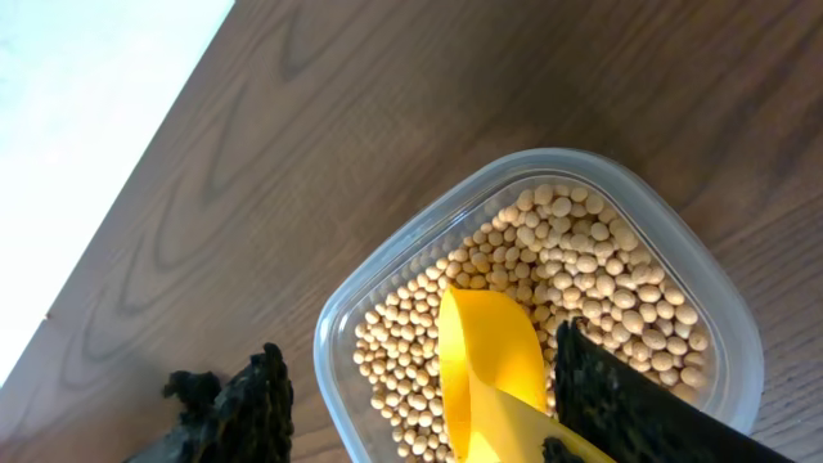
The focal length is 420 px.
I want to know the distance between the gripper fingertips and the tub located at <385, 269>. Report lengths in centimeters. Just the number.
8.6
